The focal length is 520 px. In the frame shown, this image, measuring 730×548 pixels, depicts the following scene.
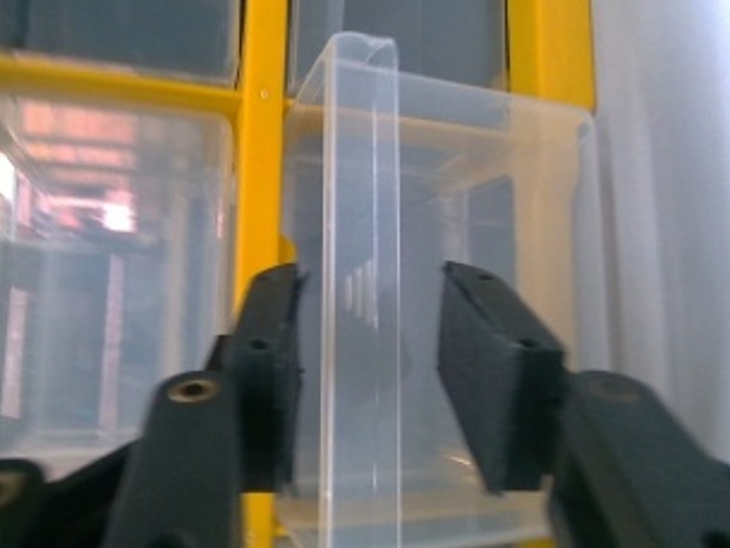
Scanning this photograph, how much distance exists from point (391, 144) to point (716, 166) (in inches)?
3.58

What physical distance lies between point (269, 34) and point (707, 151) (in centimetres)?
12.7

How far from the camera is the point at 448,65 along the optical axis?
18.1 centimetres

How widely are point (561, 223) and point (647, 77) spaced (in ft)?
0.164

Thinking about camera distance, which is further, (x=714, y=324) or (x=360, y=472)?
(x=714, y=324)

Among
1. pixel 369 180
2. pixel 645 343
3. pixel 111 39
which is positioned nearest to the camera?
pixel 369 180

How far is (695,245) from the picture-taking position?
0.153 m

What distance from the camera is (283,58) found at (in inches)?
5.99

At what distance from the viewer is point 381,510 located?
0.388 ft

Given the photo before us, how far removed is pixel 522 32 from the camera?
7.14 inches

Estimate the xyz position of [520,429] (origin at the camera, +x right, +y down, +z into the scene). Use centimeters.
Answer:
(2.1, 2.1, 7.3)

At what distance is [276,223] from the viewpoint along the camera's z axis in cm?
14.6

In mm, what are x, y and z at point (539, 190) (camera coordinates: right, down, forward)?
(55, -27, 172)

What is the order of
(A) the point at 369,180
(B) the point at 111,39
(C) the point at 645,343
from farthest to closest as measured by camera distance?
(C) the point at 645,343, (B) the point at 111,39, (A) the point at 369,180

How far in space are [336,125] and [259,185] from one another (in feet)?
0.121

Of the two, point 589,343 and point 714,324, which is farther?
point 589,343

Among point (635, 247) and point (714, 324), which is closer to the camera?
point (714, 324)

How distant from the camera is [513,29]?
0.185 m

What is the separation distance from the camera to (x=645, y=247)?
167 millimetres

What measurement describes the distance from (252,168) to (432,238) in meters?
0.060

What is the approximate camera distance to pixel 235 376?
0.068 m

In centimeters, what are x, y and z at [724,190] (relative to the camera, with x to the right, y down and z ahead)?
(9.4, -2.2, 14.6)

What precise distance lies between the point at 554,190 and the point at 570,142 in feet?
0.050
